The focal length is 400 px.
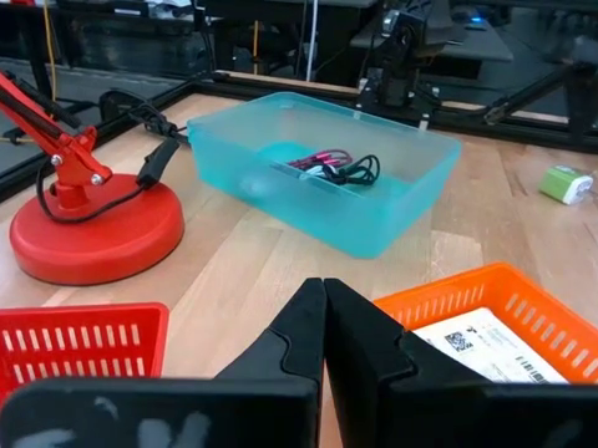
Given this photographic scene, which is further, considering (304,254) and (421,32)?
(421,32)

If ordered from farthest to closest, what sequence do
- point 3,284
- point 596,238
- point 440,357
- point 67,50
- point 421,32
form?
point 67,50 → point 421,32 → point 596,238 → point 3,284 → point 440,357

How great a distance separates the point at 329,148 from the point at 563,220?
0.934 ft

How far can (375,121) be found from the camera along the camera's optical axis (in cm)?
49.9

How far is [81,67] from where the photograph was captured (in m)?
3.501

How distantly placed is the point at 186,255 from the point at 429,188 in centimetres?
24.5

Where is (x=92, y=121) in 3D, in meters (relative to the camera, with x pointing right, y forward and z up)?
(-1.390, 2.641, 0.693)

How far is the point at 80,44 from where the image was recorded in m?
3.400

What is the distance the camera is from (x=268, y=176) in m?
0.391

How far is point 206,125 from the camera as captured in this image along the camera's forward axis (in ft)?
1.492

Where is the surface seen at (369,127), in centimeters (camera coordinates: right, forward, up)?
(8.6, 50.5, 11.9)

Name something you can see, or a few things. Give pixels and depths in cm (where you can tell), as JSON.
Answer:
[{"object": "black coiled cable", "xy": [355, 168]}, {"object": "white printed card", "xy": [487, 346], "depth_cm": 25.3}, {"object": "teal bin", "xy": [325, 168]}]

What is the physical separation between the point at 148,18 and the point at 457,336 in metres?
2.029

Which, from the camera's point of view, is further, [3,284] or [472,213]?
[472,213]

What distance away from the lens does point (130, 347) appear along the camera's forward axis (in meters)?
0.231

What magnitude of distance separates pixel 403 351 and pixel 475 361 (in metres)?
0.207

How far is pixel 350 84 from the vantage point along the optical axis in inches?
39.89

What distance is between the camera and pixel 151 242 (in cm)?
33.1
